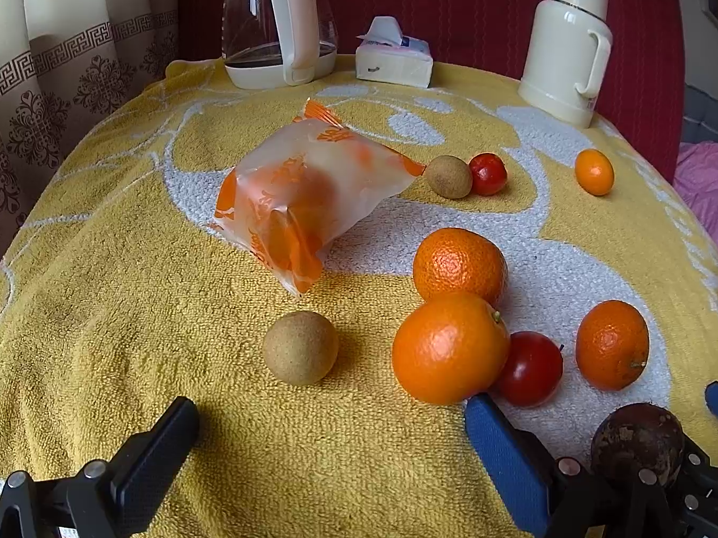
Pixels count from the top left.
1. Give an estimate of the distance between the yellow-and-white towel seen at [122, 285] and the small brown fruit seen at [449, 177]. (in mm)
196 mm
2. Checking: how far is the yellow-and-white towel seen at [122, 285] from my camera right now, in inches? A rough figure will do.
6 in
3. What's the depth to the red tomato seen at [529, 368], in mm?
98 mm
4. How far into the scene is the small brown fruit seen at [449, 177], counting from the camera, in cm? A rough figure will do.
17 cm
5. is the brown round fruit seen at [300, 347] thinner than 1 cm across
Nope
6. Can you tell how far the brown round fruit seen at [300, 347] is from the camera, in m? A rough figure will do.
0.11 m
